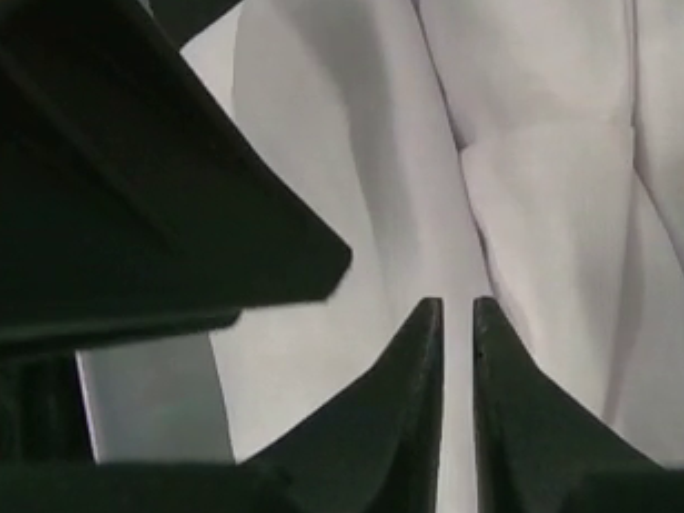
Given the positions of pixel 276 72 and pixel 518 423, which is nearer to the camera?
pixel 518 423

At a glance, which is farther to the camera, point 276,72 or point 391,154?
point 276,72

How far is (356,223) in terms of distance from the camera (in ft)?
0.795

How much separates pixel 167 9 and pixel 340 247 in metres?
0.296

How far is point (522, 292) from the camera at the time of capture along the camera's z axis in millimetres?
211

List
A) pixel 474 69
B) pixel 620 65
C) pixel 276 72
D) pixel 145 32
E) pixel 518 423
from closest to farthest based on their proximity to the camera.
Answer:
pixel 518 423 → pixel 145 32 → pixel 620 65 → pixel 474 69 → pixel 276 72

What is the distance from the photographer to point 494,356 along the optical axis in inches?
4.44

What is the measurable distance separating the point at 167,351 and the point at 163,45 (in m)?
0.401

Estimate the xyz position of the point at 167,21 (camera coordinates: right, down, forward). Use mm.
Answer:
(-85, -116, 438)

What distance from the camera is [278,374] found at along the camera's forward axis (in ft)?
0.924

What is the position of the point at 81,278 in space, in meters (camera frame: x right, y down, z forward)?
(-0.042, 0.003, 0.148)

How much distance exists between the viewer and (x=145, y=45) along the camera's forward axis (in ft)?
0.496

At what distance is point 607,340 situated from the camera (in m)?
0.187

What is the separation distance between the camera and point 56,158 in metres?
0.149

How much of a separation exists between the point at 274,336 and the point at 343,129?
0.245 feet

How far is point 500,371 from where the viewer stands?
10.7 cm

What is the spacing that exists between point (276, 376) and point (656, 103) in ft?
0.523

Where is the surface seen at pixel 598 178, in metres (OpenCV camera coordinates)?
(0.055, -0.017, 0.182)

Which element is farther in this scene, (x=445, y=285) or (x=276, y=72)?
(x=276, y=72)

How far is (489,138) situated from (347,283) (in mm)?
63

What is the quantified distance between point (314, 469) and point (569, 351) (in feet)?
0.431

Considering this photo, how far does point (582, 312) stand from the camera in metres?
0.193

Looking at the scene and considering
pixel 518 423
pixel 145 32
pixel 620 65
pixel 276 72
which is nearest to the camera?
pixel 518 423
